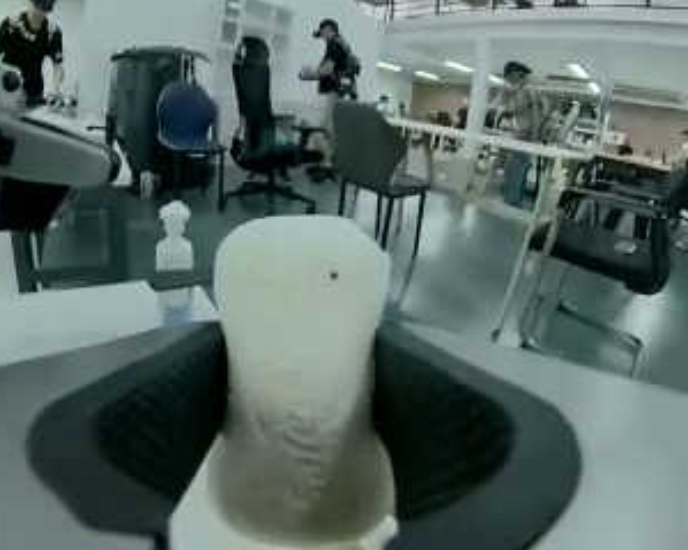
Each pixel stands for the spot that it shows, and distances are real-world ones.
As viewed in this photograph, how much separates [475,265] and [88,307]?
2062 mm

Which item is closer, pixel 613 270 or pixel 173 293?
pixel 173 293

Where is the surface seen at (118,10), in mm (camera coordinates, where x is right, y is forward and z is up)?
(-1975, 2001, 2166)

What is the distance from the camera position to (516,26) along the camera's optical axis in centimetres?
450.6

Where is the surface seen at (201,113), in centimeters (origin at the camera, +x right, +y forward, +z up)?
(-104.9, 219.3, 113.4)

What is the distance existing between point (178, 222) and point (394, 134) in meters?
1.234

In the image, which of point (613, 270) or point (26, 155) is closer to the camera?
point (26, 155)

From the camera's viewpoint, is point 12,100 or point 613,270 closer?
point 12,100

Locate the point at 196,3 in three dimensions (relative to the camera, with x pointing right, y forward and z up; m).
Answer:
(-1.478, 2.532, 2.646)

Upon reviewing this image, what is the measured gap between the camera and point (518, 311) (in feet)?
5.536

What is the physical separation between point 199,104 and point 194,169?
1.865 feet

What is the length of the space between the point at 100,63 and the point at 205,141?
52.14 inches

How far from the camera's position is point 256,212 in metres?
2.380

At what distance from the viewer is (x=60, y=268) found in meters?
1.042

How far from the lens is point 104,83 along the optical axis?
224.9cm

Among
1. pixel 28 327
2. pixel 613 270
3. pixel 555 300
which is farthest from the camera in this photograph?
pixel 555 300

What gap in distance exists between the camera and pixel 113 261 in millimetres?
1133

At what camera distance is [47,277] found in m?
0.983

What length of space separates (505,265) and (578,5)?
5258mm

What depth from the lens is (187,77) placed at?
2.094 meters

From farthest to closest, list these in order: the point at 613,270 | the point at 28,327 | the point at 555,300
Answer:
the point at 555,300
the point at 613,270
the point at 28,327

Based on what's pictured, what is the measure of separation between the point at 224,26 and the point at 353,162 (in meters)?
2.728

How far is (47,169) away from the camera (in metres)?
0.175
